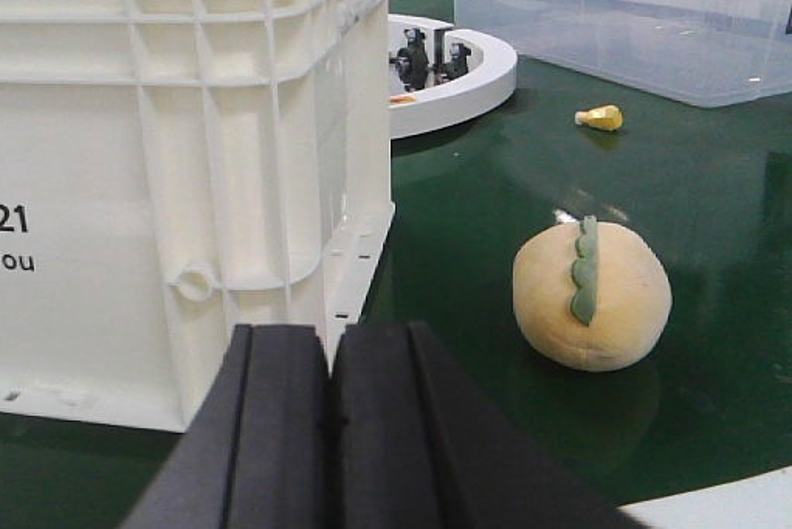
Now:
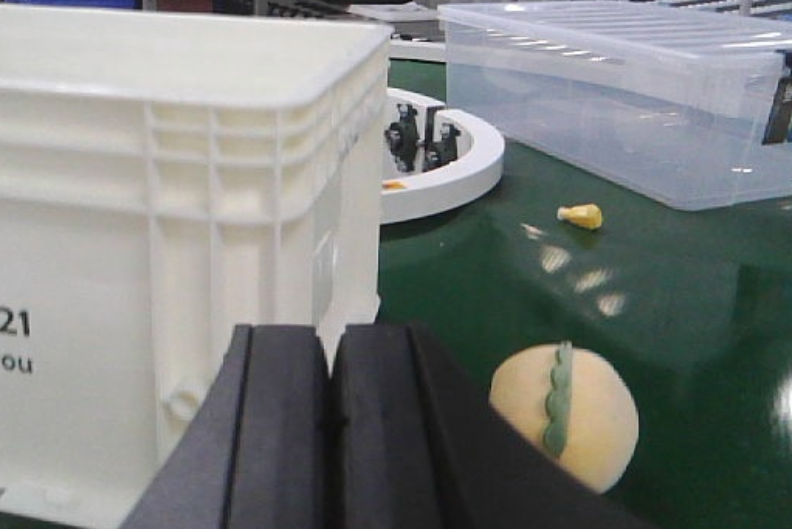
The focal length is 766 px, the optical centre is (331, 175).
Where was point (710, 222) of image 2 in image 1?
[734, 117]
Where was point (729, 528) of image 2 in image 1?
[769, 392]
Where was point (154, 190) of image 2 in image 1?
[139, 57]
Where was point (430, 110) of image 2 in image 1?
[438, 33]
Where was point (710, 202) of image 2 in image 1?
[733, 98]
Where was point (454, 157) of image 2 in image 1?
[465, 72]
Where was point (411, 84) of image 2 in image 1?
[417, 12]
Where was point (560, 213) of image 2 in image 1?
[577, 117]
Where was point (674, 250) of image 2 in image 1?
[698, 144]
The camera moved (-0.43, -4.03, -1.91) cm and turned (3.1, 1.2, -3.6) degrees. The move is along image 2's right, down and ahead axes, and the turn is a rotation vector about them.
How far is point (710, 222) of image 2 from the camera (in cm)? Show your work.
Same point in image 1: (734, 117)
Lens distortion: small
Without the rotation = (734, 117) rotated by (-3.1, -1.2, 3.6) degrees = (715, 184)
Parallax in y = 184 - 222 = -38 px
Pixels from centre = 184 - 175 = 9 px
Depth = (focal length · move down - pixels from centre · move ahead) / parallax = (766 · (-4.03) - 9 · (-1.91)) / (-38) = (-3086.98 - (-17.19)) / (-38) = -3069.79 / (-38) = 80.8 cm
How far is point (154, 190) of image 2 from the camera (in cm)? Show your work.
Same point in image 1: (139, 57)
Lens distortion: small
Without the rotation = (139, 57) rotated by (-3.1, -1.2, 3.6) degrees = (130, 86)
Parallax in y = 86 - 190 = -104 px
Pixels from centre = 86 - 175 = -89 px
Depth = (focal length · move down - pixels from centre · move ahead) / parallax = (766 · (-4.03) - (-89) · (-1.91)) / (-104) = (-3086.98 - 169.99) / (-104) = -3256.97 / (-104) = 31.3 cm
